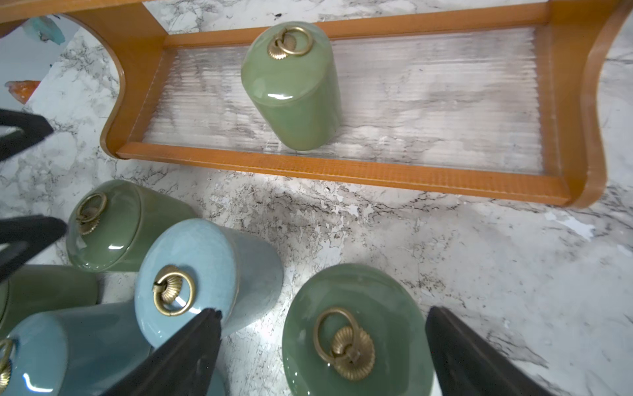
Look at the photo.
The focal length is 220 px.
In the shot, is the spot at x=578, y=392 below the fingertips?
Yes.
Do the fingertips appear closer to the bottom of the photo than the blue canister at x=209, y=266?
Yes.
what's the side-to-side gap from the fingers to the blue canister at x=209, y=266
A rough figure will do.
My estimate is 7 centimeters left.
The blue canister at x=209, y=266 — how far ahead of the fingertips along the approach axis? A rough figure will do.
The blue canister at x=209, y=266 is 4 centimeters ahead.
